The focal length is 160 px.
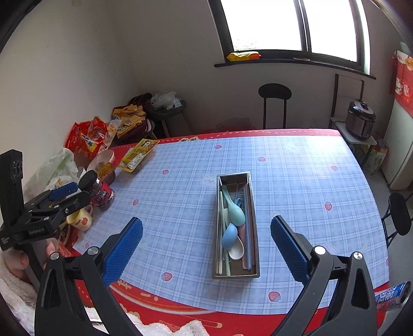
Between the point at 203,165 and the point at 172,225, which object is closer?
the point at 172,225

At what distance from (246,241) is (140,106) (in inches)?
46.63

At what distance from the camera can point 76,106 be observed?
0.705 m

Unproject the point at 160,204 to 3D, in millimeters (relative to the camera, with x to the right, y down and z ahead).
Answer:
(-147, 105, 489)

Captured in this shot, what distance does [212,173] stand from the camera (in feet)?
1.735

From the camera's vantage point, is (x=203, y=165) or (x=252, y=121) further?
(x=252, y=121)

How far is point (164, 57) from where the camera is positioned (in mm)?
1028

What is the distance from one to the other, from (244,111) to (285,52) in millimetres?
667

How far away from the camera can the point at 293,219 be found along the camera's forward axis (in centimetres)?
34.9

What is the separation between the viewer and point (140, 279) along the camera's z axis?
0.322 m

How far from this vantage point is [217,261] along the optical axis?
30.4 centimetres

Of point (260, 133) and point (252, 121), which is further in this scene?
point (252, 121)

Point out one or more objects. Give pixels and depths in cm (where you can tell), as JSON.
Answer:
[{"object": "steel tray", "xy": [254, 207]}, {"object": "blue-checked bench", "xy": [180, 207], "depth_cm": 46.4}]

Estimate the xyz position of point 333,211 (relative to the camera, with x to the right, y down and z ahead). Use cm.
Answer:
(34.8, 10.8, 31.8)

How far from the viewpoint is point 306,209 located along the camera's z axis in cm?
35.4

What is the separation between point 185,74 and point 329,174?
122.3 cm

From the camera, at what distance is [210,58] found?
100.5cm

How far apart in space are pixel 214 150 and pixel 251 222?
0.332 meters
